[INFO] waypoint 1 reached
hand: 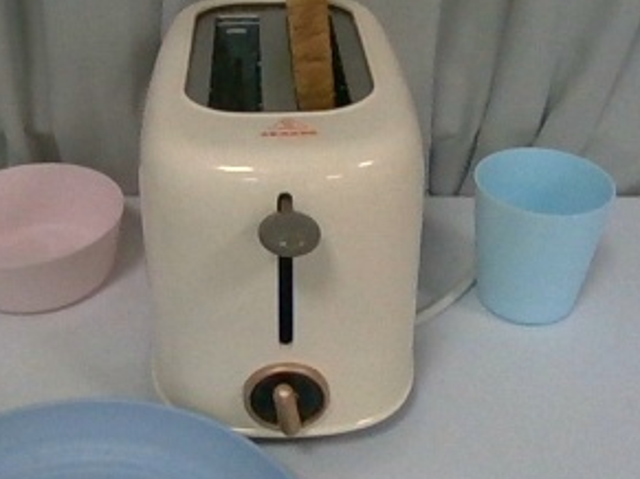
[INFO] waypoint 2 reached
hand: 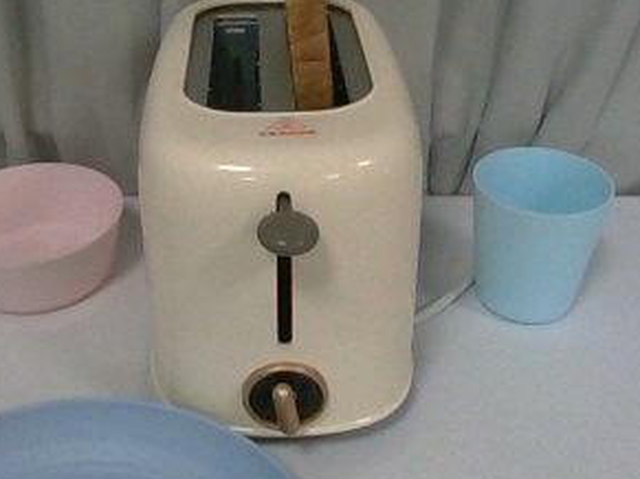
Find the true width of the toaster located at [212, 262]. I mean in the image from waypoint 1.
12.3 cm
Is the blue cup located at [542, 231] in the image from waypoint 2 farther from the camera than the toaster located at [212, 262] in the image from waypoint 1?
yes
